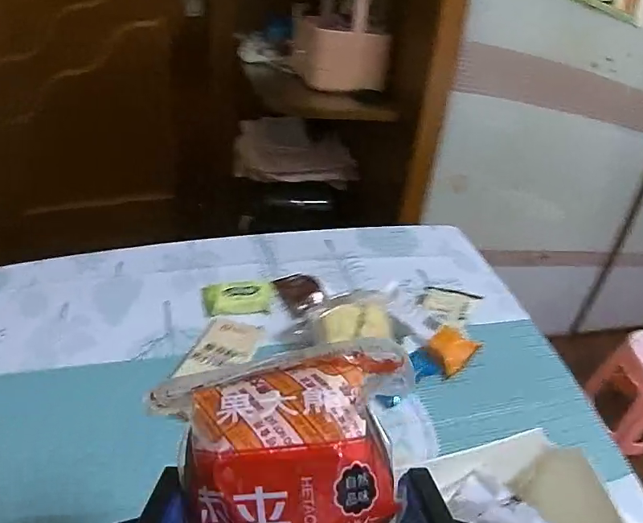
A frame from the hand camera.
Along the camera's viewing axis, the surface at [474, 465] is 32.4 cm out.
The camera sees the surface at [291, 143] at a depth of 135.9 cm.
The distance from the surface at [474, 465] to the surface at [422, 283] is 30.0 cm.
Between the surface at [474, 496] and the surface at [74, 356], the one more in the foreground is the surface at [474, 496].
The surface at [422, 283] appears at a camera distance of 59.9 cm.
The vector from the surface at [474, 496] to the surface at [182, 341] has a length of 31.4 cm.
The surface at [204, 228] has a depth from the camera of 174.0 cm.
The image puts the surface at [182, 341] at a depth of 47.8 cm.
